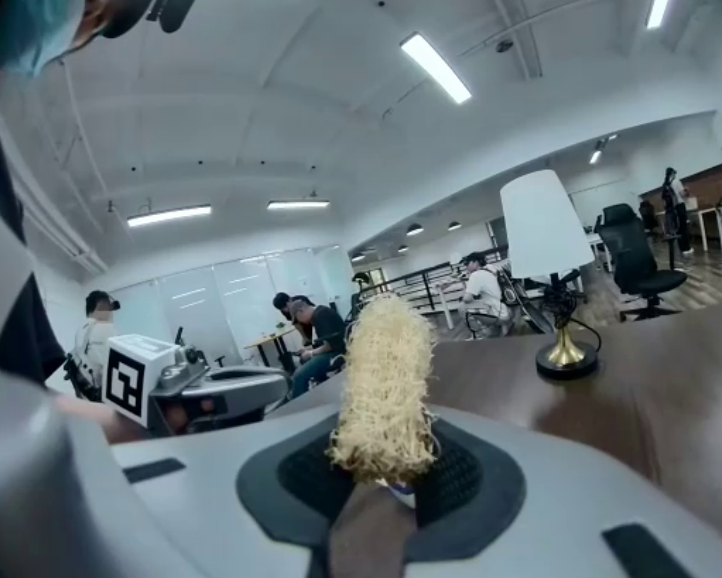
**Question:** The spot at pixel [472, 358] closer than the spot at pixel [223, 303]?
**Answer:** Yes

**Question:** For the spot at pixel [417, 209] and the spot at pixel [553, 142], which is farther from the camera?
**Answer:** The spot at pixel [417, 209]

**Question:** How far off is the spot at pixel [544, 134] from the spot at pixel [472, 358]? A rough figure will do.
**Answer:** 13 feet

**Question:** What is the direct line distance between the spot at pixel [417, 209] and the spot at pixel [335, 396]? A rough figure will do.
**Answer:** 14 feet

